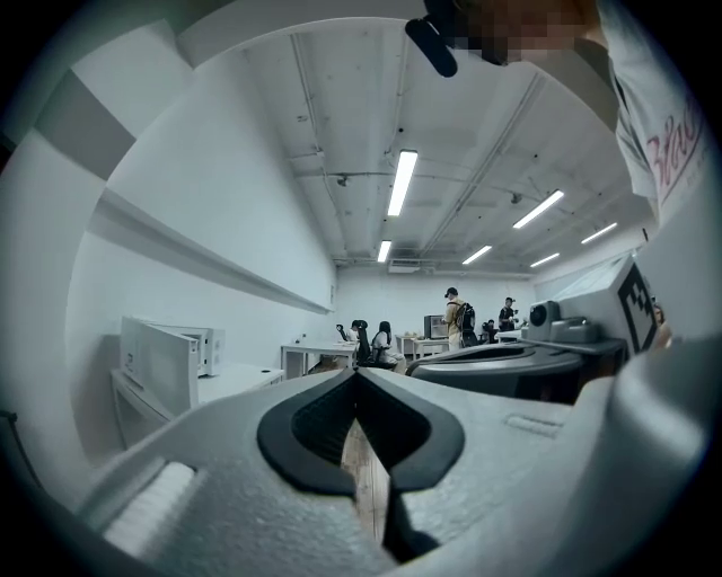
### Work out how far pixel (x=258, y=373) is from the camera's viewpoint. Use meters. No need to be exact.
~0.87 meters

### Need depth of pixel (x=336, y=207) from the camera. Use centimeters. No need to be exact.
~298 centimeters

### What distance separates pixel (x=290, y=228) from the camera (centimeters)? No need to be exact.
~207 centimeters

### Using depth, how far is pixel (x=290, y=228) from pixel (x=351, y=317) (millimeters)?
~3336 millimeters

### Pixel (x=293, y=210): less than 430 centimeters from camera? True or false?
true

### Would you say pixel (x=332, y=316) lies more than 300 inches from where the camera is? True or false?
false

